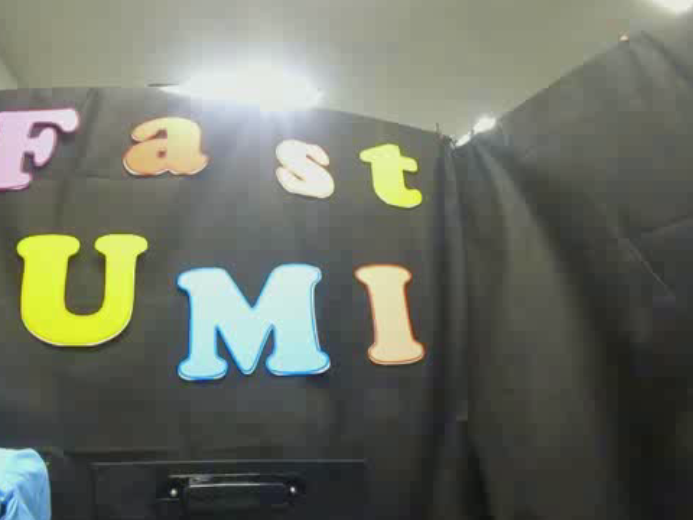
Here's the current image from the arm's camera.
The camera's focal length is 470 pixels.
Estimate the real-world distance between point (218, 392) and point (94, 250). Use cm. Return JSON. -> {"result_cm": 51.5}
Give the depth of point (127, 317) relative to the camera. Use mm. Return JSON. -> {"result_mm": 1026}
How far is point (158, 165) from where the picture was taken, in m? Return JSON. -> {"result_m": 1.244}
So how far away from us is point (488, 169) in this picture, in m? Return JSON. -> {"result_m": 1.459}
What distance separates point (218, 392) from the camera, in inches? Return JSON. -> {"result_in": 40.2}
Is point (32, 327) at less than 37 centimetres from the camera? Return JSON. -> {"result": false}
